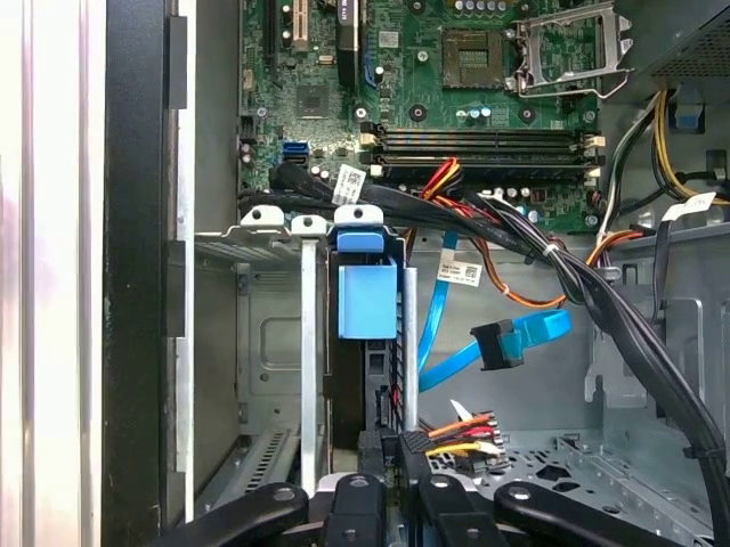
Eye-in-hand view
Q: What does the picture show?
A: A black gripper reaches into an open computer case with a green circuit board, bundled cables and a blue-topped part in a metal bay.
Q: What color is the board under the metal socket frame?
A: Green
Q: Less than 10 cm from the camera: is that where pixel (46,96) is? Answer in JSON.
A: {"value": false}
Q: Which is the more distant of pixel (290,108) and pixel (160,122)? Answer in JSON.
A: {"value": "pixel (290,108)"}
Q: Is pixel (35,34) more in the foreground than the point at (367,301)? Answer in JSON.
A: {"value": false}
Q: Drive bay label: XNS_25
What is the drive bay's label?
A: XNS_25
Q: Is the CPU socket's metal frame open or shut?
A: The metal frame is open, flipped away from the socket.
